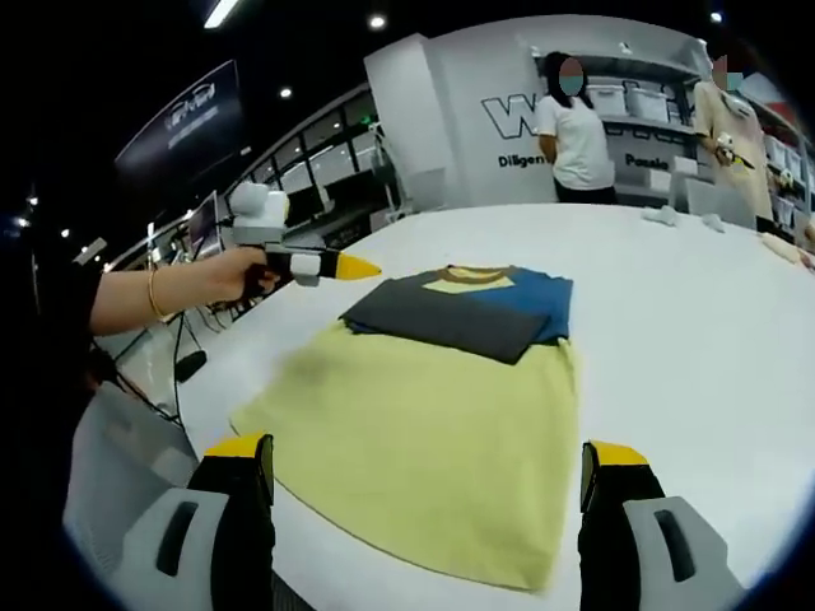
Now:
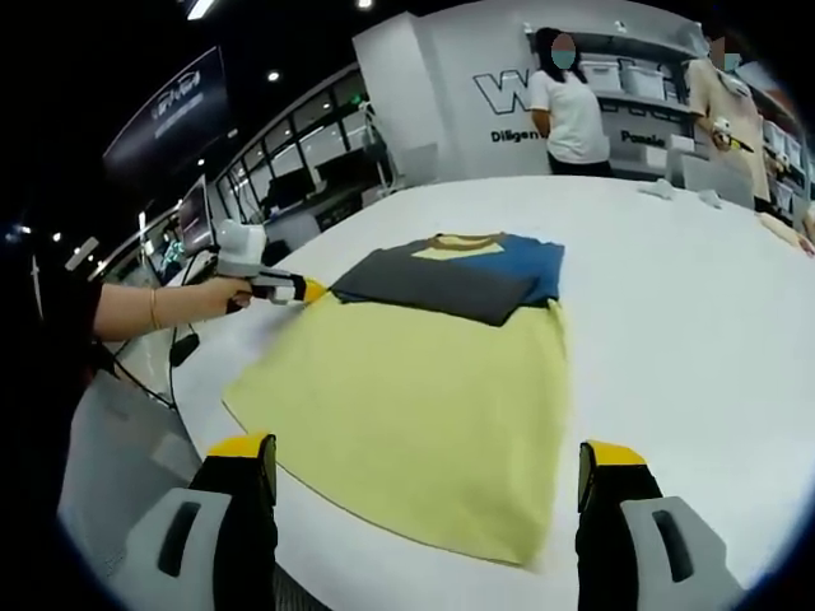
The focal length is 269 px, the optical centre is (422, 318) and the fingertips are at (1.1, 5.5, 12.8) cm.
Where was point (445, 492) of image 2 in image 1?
[455, 523]
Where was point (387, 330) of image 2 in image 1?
[400, 364]
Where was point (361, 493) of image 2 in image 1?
[368, 519]
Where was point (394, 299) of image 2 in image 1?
[406, 333]
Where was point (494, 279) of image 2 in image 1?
[506, 315]
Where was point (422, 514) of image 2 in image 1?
[429, 541]
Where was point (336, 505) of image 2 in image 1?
[341, 529]
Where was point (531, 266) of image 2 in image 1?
[542, 303]
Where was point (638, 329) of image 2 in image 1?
[644, 364]
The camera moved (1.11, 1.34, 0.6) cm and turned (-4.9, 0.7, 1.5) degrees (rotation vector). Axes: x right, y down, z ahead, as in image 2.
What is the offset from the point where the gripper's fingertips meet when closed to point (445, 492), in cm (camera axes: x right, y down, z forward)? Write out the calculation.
Match in image 1: (455, 523)
Lens distortion: too large to triangulate
Depth by eye ≈ 14.4 cm
Right of the camera ≈ 1.5 cm
Down from the camera ≈ 11.0 cm
From the fingertips = (right, down, depth) - fingertips = (1.5, 11.0, 14.4) - (1.1, 5.5, 12.8) = (0.4, 5.5, 1.6) cm
Between the fingers? no
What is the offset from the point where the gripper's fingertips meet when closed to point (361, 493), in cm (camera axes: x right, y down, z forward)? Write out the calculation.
Match in image 1: (368, 519)
Lens distortion: too large to triangulate
Depth by eye ≈ 15.4 cm
Right of the camera ≈ -4.2 cm
Down from the camera ≈ 12.0 cm
From the fingertips = (right, down, depth) - fingertips = (-4.2, 12.0, 15.4) - (1.1, 5.5, 12.8) = (-5.3, 6.5, 2.6) cm
Between the fingers? no
